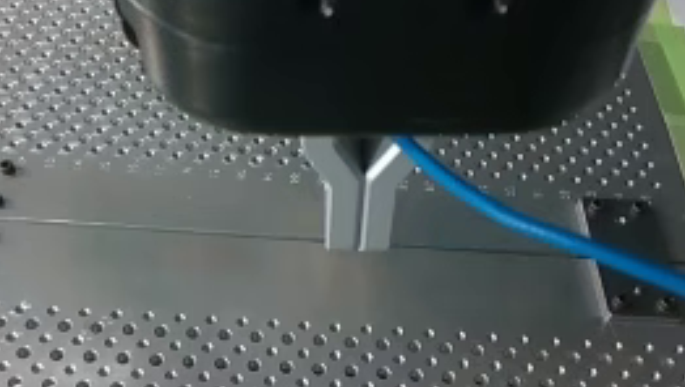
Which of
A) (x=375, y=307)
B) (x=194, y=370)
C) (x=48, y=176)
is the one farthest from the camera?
(x=48, y=176)

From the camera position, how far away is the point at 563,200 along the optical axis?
59.4 cm

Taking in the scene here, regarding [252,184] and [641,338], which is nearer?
[641,338]

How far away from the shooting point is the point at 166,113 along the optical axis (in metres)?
0.612

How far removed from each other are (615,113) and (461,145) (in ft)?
0.450

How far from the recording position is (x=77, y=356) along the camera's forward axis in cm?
47.3

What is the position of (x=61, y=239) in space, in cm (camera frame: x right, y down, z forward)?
(-19.0, 3.1, 52.7)

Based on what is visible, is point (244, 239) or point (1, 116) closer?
point (244, 239)

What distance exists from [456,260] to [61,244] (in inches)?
10.55

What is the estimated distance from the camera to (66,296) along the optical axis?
1.639 feet

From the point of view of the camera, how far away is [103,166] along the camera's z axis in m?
0.572

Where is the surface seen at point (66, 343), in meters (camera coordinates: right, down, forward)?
(-0.169, 0.092, 0.478)

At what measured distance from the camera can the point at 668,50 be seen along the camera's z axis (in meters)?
0.718

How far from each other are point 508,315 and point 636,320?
0.083m

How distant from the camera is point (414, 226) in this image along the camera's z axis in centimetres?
56.5

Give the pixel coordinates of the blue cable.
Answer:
(542, 241)

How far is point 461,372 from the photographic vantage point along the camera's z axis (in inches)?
19.45

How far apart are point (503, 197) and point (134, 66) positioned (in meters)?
0.311
